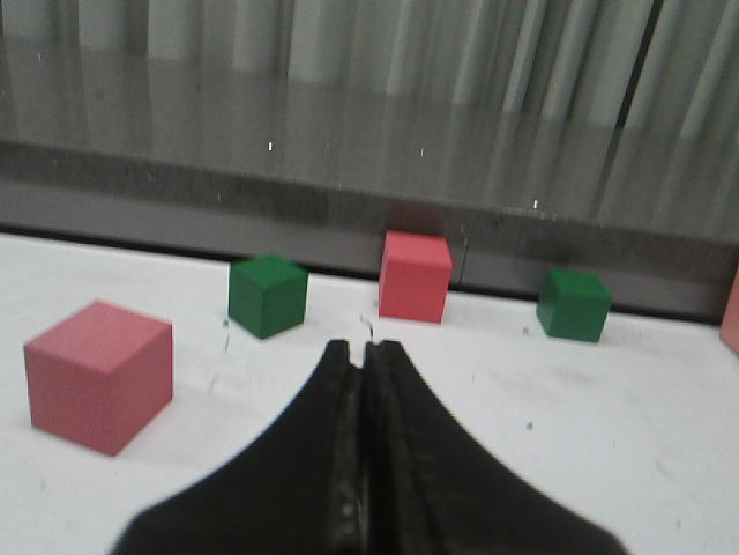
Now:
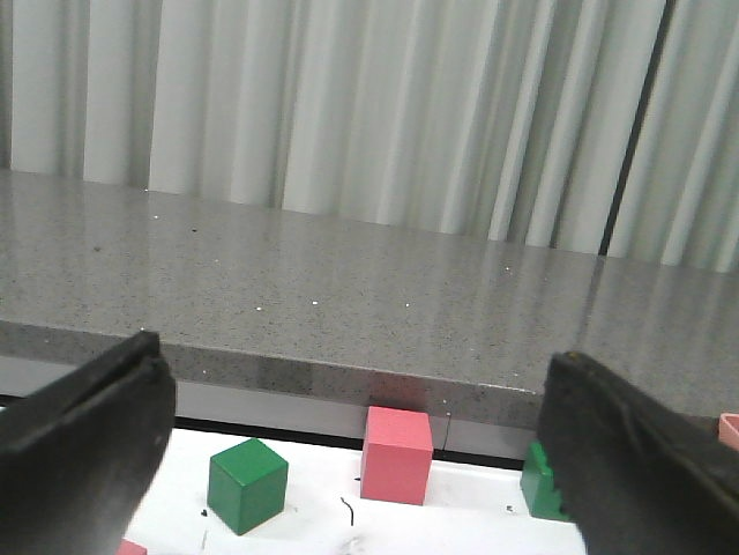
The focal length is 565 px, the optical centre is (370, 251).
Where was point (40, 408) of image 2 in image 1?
on the gripper
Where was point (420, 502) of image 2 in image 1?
[438, 320]
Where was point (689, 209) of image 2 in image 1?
[714, 78]
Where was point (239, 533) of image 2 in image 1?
[261, 337]
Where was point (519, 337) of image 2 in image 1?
[538, 180]
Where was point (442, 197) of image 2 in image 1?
[456, 64]
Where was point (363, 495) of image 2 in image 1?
[381, 313]
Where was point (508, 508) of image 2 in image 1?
[525, 329]
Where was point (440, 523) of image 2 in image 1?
[458, 336]
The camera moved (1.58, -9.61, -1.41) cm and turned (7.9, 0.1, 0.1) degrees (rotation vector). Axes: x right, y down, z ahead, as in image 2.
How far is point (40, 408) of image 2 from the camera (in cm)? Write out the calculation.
Same point in image 1: it moves with the camera, so can't triangulate
Depth ≈ 7.0 cm
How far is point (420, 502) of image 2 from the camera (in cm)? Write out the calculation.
Same point in image 1: (438, 320)
Lens distortion: small
With the camera's turn undone = (438, 320) rotated by (-7.9, -0.1, -0.1) degrees = (439, 401)
Disparity in y = 401 - 502 = -101 px
Pixels from centre = 401 - 251 = 150 px
Depth = (focal length * move down - pixels from centre * move ahead) / disparity = (565 * (-9.61) - 150 * (-1.41)) / (-101) = (-5429.65 - (-211.5)) / (-101) = -5218.15 / (-101) = 51.7 cm
